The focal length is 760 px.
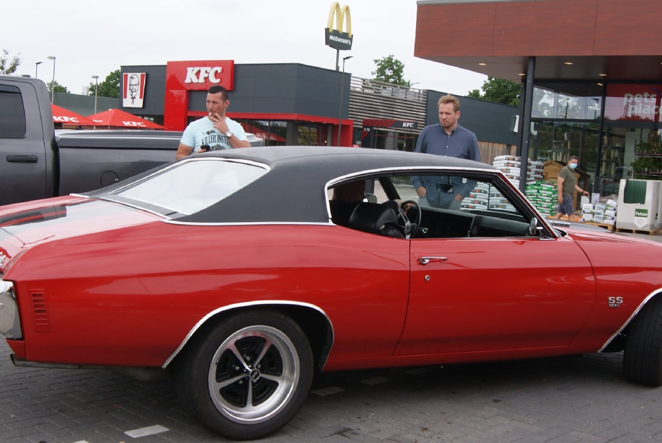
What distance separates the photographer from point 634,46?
15.5 m

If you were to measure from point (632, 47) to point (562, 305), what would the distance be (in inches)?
500

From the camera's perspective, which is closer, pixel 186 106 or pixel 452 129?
pixel 452 129

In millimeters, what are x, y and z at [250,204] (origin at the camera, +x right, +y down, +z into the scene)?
(-398, -87, 3798)

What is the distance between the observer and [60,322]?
10.6 ft

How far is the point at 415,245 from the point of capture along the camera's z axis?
411cm

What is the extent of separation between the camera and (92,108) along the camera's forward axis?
7409 cm

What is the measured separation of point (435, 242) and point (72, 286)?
1919 millimetres

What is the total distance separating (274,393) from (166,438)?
0.55 meters

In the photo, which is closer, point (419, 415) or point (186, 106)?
point (419, 415)

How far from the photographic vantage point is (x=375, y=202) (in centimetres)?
435

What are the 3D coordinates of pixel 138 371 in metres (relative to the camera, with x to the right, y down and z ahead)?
(-0.87, 0.68, 3.49)

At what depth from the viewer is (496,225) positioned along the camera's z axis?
4772 millimetres

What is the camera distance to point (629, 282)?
15.4 feet

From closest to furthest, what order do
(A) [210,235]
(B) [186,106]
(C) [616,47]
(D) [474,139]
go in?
(A) [210,235] < (D) [474,139] < (C) [616,47] < (B) [186,106]

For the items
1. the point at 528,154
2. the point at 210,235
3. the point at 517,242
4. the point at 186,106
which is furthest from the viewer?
the point at 186,106

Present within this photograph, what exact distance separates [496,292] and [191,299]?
1.75m

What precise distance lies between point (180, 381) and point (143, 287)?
19.5 inches

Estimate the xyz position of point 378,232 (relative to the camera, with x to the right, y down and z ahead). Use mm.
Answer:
(250, 60, 4056)

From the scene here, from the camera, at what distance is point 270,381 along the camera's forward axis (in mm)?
3758

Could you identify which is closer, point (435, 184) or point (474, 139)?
point (435, 184)

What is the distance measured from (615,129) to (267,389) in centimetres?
1801

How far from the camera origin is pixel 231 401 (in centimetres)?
372
